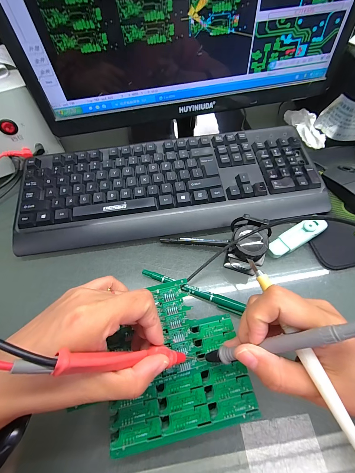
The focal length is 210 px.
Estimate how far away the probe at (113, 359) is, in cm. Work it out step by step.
Opposite edges: (10, 370), (192, 357)
Real size ≈ 13.6 cm
Apparent size = √((192 - 10)² + (370 - 357)²) = 182 px
Distance = focal length · real size / apparent size = 210 · 13.6 / 182 = 15.7 cm
